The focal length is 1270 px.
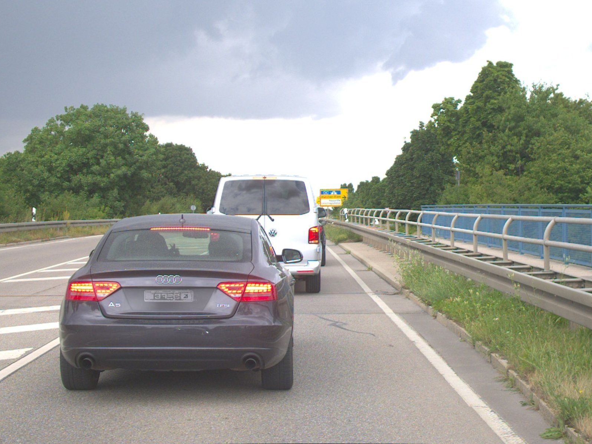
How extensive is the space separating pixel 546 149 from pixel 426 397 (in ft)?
136

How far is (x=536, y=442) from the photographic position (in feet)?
26.5

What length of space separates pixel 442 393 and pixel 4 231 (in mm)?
36376

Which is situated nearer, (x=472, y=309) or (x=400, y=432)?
(x=400, y=432)

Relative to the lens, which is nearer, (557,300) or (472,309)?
(557,300)

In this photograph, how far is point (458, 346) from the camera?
13.3m

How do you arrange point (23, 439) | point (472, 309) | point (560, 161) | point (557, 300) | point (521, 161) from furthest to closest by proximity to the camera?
point (521, 161)
point (560, 161)
point (472, 309)
point (557, 300)
point (23, 439)

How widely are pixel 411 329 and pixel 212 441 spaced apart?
727 cm

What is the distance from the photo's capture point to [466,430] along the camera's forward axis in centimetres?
848

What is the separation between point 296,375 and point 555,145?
4159cm

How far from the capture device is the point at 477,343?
13.4 m

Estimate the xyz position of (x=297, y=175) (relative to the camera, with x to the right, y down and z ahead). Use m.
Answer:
(0.02, -0.75, 20.52)

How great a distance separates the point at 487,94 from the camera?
5478cm

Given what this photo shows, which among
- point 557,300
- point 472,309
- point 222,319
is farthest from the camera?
point 472,309

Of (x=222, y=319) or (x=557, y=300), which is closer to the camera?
(x=222, y=319)

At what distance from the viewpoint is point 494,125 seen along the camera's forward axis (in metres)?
53.9

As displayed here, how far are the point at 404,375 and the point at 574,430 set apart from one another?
10.2 feet

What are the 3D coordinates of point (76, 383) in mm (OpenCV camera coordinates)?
(-1688, 1232, 9755)

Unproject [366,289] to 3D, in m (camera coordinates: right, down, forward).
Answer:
(1.22, 1.17, 22.03)

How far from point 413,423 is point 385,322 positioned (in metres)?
7.32

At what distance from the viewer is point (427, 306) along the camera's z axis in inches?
724

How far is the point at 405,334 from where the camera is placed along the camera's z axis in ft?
47.6

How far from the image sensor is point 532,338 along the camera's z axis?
37.9 feet
